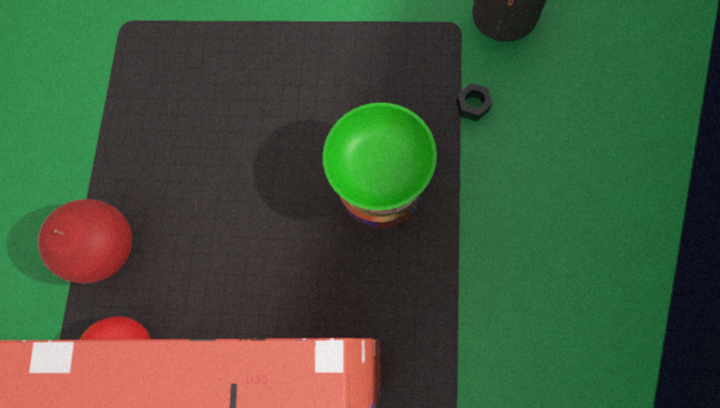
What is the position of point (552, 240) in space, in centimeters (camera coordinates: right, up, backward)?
(19.0, -3.6, -51.8)

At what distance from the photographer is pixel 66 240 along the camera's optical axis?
478 millimetres

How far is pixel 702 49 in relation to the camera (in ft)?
1.819

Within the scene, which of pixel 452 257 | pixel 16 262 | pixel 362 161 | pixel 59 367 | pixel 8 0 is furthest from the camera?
pixel 8 0

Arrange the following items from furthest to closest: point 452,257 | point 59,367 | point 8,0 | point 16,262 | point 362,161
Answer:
point 8,0 → point 16,262 → point 452,257 → point 362,161 → point 59,367

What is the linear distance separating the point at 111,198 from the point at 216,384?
42.2cm

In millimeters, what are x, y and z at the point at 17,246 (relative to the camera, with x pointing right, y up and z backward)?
(-367, -46, -562)

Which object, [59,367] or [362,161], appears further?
[362,161]

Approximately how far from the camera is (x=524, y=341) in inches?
19.55

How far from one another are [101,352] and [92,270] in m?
0.310

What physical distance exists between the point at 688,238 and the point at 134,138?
70.5 centimetres

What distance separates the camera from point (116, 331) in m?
0.476

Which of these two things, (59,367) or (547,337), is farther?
(547,337)

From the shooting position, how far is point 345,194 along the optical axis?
45.1 cm

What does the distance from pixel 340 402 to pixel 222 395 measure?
4.7 centimetres

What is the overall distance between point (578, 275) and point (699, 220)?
0.954 ft

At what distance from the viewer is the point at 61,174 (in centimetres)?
57.9

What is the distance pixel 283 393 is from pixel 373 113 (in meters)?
0.309

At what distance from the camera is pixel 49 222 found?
488 mm

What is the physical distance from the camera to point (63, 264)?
481 mm

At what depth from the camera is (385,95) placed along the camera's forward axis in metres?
0.570

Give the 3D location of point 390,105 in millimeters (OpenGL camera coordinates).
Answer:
(27, 86, -461)

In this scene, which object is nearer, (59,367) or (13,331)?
(59,367)
